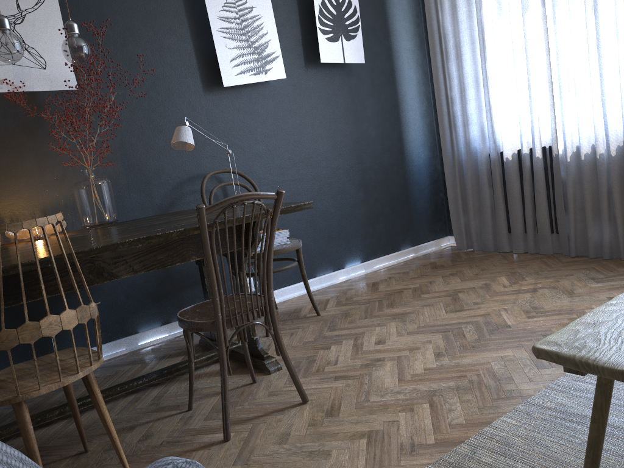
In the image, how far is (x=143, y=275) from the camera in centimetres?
308

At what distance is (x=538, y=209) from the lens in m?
3.69

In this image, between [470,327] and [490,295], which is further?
[490,295]

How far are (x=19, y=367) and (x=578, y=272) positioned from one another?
292 centimetres

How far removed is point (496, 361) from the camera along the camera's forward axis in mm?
2135

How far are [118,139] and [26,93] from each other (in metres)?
0.49

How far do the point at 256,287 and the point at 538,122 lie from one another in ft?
8.53

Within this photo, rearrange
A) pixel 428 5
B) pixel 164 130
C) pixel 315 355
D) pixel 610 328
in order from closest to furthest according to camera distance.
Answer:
pixel 610 328 → pixel 315 355 → pixel 164 130 → pixel 428 5

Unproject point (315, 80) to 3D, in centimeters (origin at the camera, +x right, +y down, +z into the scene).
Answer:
(2, -113, 376)

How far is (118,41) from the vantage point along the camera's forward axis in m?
2.96

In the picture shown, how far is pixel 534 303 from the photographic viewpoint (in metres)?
2.77

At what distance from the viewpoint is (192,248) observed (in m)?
2.18

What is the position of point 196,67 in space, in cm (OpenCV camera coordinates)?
(-69, -105, 323)

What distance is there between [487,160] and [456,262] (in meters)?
0.80

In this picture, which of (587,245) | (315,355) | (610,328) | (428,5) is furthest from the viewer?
(428,5)

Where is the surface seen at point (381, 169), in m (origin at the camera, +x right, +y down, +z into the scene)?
(0.53, -0.56, 4.15)

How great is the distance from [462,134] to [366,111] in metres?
0.74

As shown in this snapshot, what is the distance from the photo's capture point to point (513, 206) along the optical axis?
3861mm

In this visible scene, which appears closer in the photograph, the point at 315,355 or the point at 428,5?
the point at 315,355

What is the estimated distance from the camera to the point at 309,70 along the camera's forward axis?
3721 mm

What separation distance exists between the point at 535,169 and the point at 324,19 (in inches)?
69.0

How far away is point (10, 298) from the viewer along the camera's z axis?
1.80 meters
